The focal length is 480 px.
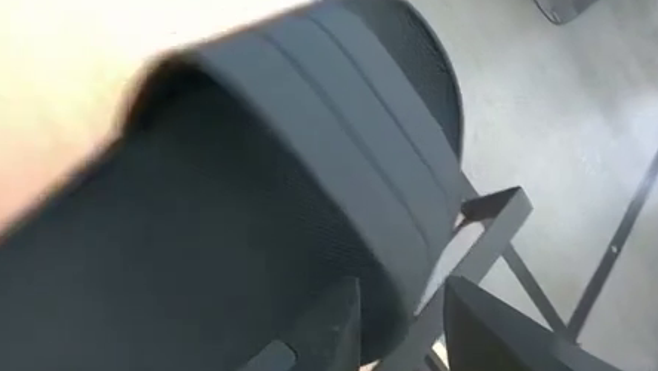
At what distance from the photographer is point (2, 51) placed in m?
0.28

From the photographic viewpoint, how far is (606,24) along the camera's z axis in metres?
2.41

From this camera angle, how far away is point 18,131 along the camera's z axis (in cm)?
27.0

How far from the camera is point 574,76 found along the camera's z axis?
6.949 ft

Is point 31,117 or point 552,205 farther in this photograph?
point 552,205

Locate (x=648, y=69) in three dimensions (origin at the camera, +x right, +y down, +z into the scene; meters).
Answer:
(1.758, -0.641, 2.529)

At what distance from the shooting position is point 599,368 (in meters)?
0.06

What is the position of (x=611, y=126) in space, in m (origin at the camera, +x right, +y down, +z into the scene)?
(1.334, -0.277, 2.175)

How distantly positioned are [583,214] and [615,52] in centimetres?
102.7

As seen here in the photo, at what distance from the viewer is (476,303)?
0.284 ft

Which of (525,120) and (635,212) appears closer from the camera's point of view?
(525,120)

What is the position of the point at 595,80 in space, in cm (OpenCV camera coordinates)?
(126.8, -49.7, 220.9)

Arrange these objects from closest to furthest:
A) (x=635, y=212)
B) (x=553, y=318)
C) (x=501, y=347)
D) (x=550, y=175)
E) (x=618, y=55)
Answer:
(x=501, y=347) → (x=553, y=318) → (x=550, y=175) → (x=635, y=212) → (x=618, y=55)

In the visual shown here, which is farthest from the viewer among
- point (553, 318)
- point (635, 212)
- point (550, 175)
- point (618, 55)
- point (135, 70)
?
point (618, 55)

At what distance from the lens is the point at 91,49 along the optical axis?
0.988 ft

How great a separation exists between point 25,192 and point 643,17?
3255mm

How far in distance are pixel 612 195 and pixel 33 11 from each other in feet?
7.43

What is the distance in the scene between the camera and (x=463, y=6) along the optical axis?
1.84m

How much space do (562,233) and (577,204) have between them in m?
0.18

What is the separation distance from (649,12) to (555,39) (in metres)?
1.12

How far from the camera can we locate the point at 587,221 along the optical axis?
74.68 inches

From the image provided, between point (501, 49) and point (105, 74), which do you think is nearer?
point (105, 74)

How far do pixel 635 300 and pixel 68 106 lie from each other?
2255 mm
